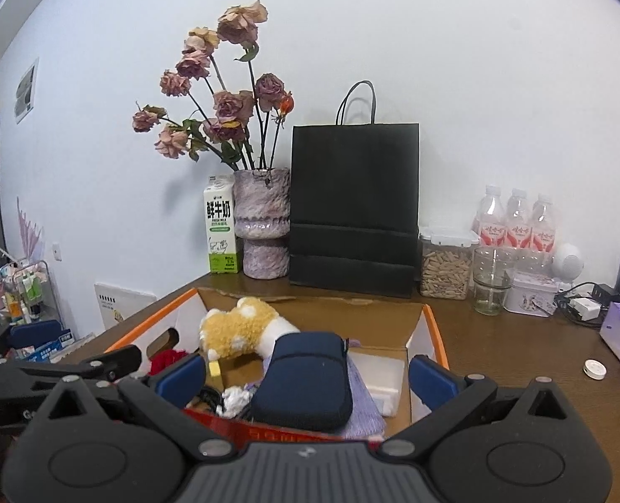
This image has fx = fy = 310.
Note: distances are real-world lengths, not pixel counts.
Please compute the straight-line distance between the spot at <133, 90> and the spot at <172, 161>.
approx 13 in

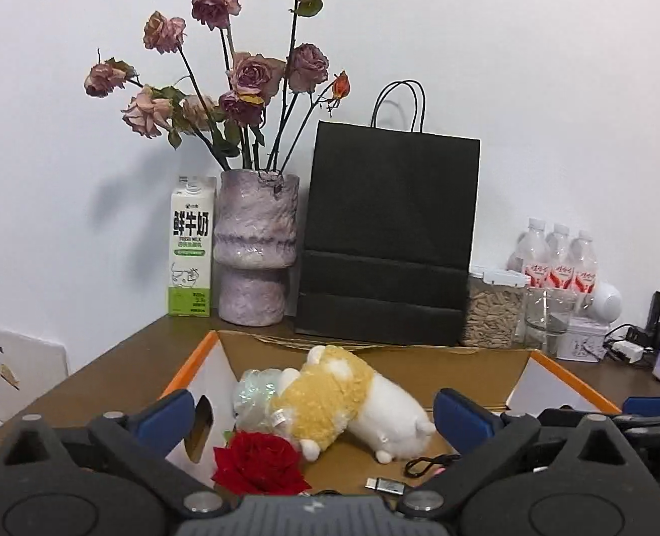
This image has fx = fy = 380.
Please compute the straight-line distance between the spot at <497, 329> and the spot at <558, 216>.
approx 11 in

